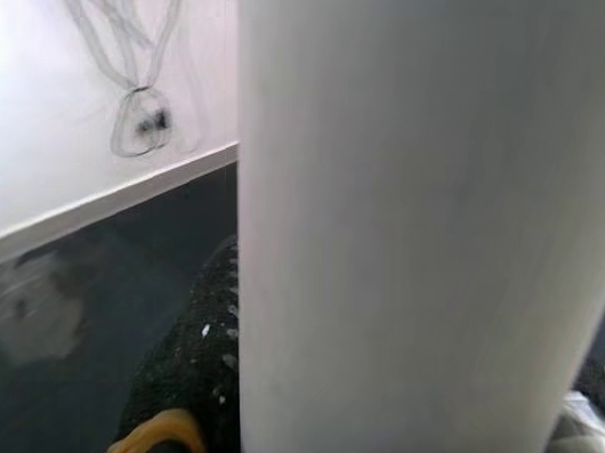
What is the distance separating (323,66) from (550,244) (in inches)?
1.19

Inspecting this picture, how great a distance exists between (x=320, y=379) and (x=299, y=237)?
0.019m

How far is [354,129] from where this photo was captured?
47 millimetres

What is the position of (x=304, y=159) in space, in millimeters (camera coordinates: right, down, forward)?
(0, -7, 49)

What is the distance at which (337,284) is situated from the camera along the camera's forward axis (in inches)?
2.09

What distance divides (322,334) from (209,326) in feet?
0.060

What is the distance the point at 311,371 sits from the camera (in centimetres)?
5.9

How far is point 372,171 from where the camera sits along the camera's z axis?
0.156ft

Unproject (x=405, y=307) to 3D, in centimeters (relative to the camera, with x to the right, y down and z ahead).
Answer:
(1.2, 0.9, 5.2)

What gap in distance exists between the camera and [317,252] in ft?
0.172

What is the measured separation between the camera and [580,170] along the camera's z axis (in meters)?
0.046

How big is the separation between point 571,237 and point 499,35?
0.023 m

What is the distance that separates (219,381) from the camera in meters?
0.062

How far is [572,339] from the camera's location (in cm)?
5.6

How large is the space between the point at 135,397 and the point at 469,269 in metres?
0.046

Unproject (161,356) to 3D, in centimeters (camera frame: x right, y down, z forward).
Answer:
(-2.0, 1.8, 6.6)

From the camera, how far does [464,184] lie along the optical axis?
46mm
